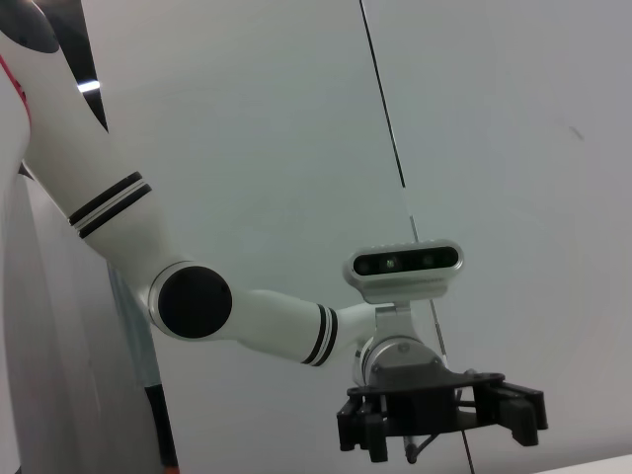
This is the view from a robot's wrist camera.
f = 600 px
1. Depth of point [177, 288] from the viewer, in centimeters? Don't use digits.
forty-nine centimetres
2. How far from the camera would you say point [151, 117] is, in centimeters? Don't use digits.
eighty-four centimetres
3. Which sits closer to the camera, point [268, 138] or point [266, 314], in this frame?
point [266, 314]
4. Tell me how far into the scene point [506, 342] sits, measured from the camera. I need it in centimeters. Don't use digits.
seventy-nine centimetres
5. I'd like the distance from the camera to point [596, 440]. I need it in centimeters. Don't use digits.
seventy-eight centimetres
